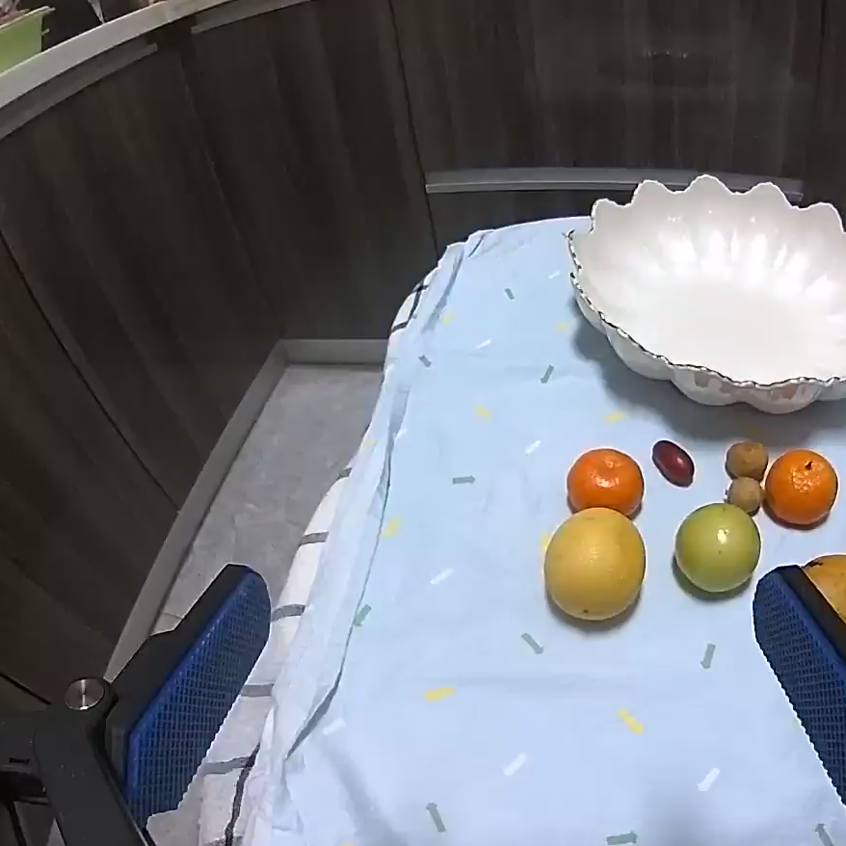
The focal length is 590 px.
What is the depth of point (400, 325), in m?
0.513
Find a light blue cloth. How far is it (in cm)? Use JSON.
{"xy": [483, 771], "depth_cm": 25.1}
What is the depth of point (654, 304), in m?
0.494
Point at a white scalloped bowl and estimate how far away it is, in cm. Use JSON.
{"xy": [729, 297], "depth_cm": 49.7}
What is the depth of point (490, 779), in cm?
24.8
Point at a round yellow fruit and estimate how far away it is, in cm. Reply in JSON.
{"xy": [595, 557], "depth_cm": 28.4}
